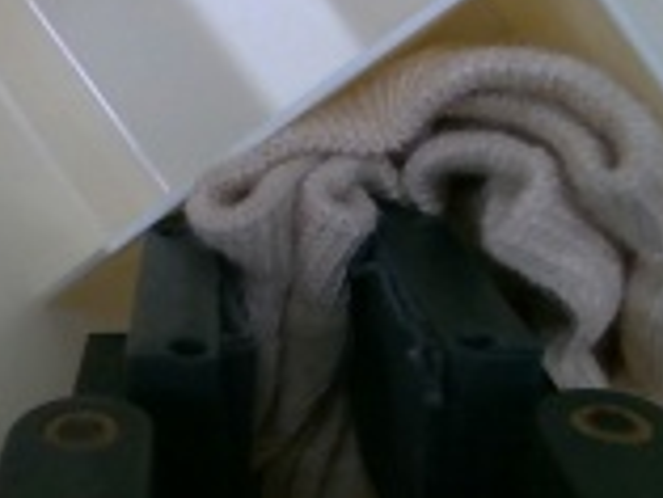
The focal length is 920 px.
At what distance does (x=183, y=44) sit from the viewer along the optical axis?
14.0cm

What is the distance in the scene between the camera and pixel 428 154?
97 mm

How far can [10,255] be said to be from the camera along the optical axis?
0.092 meters

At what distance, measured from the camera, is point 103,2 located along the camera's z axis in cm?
13.8

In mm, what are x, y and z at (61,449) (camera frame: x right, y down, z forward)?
(-19, 14, 64)

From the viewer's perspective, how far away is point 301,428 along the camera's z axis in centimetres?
9.9

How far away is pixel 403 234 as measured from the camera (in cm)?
9.3

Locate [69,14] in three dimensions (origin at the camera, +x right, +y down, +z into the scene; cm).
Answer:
(-4.1, -3.7, 13.8)

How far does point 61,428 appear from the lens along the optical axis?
6.7 cm

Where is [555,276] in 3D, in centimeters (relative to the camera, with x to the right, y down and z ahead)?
(2.2, 0.3, 9.7)

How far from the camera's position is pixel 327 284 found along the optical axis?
0.091 m

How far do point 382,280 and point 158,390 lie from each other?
24mm

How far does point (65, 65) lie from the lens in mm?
139

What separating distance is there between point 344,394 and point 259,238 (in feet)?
0.074
